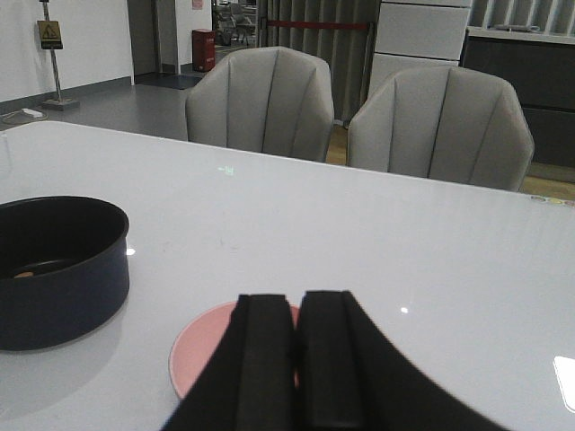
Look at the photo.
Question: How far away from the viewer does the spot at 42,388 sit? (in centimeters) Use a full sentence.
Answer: The z-distance from the camera to the spot at 42,388 is 37.7 cm.

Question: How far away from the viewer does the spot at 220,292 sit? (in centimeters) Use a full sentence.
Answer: The z-distance from the camera to the spot at 220,292 is 51.5 cm.

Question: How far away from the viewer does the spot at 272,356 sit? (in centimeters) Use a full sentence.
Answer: The z-distance from the camera to the spot at 272,356 is 8.5 cm.

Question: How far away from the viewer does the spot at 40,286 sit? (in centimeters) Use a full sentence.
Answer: The z-distance from the camera to the spot at 40,286 is 38.2 cm.

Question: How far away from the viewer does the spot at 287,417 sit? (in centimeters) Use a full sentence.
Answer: The z-distance from the camera to the spot at 287,417 is 7.1 cm.

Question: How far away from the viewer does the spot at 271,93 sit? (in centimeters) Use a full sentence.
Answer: The z-distance from the camera to the spot at 271,93 is 147.5 cm.

